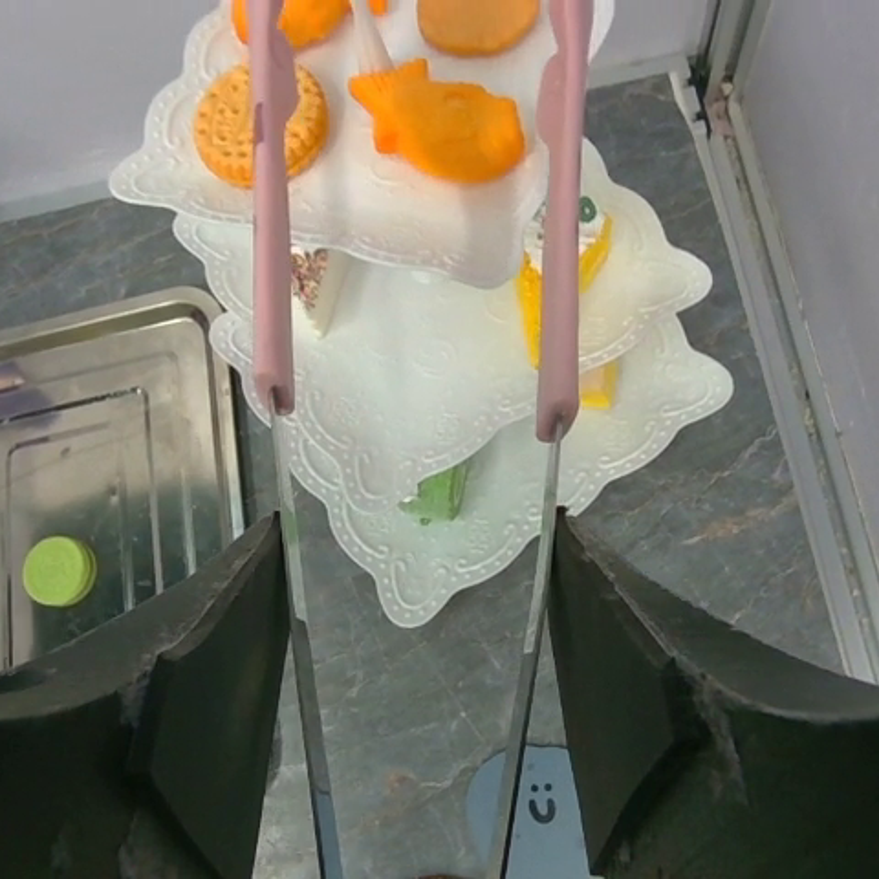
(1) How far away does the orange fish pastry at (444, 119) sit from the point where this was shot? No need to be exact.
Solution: 10 in from the camera.
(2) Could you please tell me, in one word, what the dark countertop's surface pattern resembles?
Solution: Marble
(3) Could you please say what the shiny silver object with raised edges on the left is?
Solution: A metal tray
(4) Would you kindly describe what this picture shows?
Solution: A gripper with dark jaws is above a dark countertop holding a tiered white stand of toy-like pastries, with a metal tray to the left.
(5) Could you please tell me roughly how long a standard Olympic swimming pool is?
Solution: A standard Olympic swimming pool is 50 metres long.
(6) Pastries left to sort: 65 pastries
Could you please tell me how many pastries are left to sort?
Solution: There are 65 pastries left to sort.
